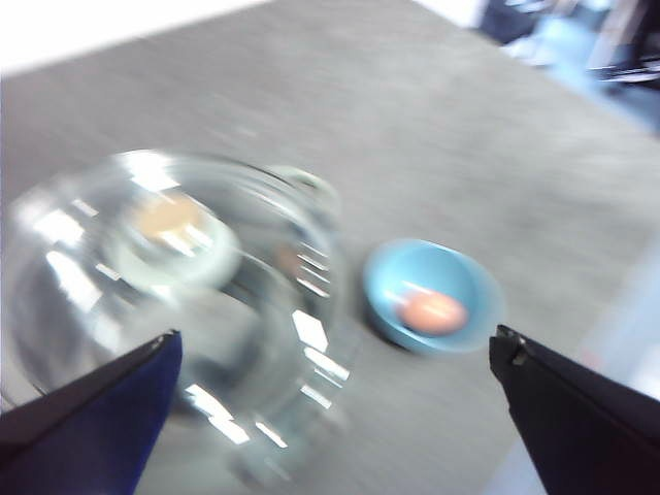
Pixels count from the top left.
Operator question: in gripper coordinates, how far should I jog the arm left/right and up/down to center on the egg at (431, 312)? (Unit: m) right: 0.087; down: 0.137
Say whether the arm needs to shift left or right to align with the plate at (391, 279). right
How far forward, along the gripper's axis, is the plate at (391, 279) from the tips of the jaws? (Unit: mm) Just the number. 324
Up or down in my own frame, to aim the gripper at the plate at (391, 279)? down
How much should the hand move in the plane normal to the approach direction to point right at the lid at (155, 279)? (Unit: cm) left: 10.9; down: 4.4
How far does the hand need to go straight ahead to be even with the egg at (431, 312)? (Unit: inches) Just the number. 10.7
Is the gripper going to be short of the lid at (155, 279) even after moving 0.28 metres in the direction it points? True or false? false
